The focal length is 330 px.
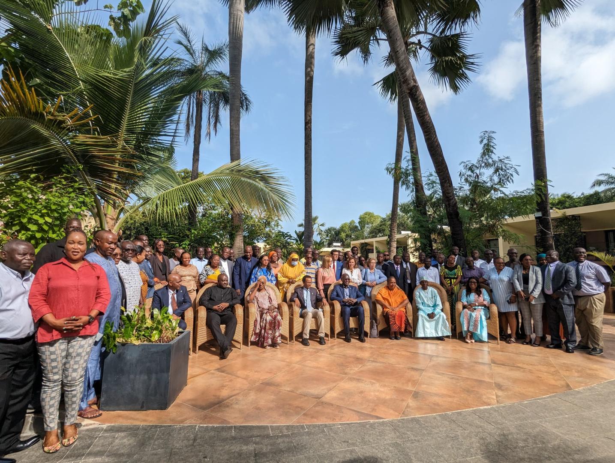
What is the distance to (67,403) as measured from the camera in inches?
100

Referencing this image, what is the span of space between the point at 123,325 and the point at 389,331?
485 centimetres

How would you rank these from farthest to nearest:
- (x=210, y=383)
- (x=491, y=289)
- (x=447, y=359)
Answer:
(x=491, y=289)
(x=447, y=359)
(x=210, y=383)

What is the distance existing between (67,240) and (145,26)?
4242mm

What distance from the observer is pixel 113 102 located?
487 centimetres

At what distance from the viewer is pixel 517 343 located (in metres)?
5.66

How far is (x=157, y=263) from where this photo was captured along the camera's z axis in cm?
624

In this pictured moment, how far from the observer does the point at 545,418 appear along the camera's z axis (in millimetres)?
2885

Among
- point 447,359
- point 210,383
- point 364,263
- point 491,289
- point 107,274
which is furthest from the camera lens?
point 364,263

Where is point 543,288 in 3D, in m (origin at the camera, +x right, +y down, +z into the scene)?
(3.89, 0.94, 5.50)

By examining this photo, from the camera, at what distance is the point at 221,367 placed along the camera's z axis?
437 cm

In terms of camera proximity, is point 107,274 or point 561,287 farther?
point 561,287

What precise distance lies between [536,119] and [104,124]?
352 inches

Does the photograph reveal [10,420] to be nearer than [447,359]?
Yes

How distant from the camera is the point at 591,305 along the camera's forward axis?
5.00 m

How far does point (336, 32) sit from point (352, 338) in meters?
8.64

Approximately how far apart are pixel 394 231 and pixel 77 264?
10.8m

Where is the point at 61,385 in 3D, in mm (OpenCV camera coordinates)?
(-1894, 1184, 2568)

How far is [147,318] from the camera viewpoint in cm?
328

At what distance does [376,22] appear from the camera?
9.69 metres

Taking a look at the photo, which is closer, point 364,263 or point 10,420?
point 10,420

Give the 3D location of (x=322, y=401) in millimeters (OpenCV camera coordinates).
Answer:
(151, 1661, 3268)

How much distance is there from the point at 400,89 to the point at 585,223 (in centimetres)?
1155
